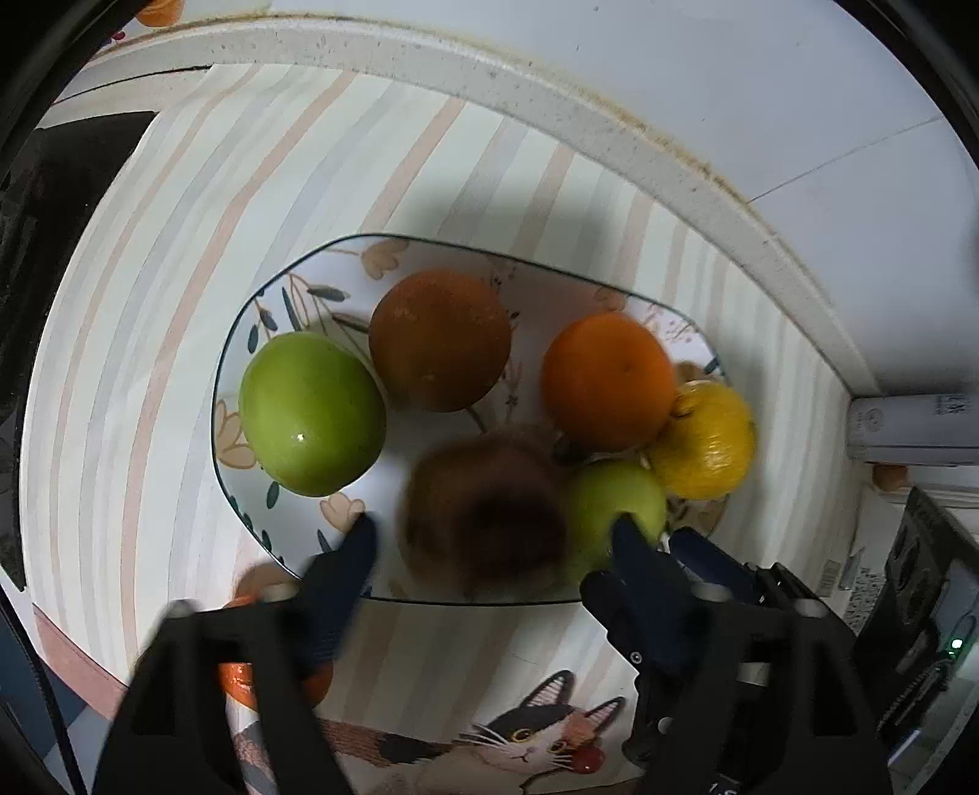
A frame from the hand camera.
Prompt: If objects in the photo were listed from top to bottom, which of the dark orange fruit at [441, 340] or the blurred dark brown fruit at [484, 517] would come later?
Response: The blurred dark brown fruit.

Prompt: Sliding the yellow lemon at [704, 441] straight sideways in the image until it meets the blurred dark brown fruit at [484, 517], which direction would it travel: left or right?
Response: Left.

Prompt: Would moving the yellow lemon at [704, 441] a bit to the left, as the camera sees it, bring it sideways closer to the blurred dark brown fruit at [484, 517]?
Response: Yes.

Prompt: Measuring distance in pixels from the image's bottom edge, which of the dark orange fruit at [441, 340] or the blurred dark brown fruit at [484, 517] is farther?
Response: The dark orange fruit.

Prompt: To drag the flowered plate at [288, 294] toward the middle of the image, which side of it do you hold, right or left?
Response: Right.

